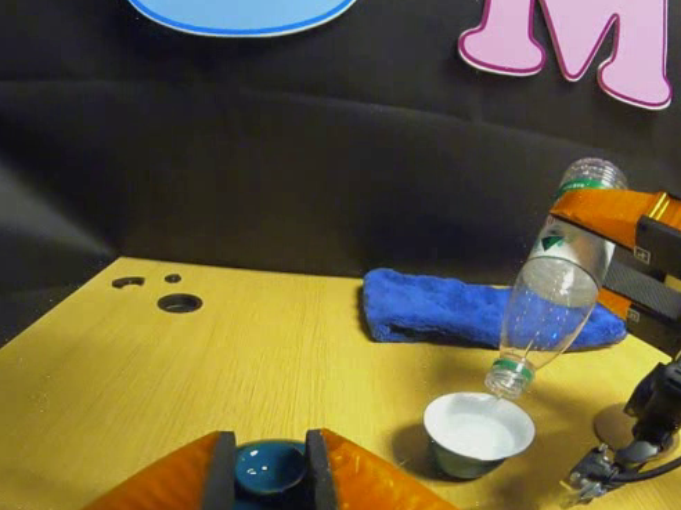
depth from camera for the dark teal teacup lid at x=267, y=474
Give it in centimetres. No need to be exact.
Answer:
12
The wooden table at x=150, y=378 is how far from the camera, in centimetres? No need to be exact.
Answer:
36
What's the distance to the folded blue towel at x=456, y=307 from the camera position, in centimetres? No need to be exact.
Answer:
55
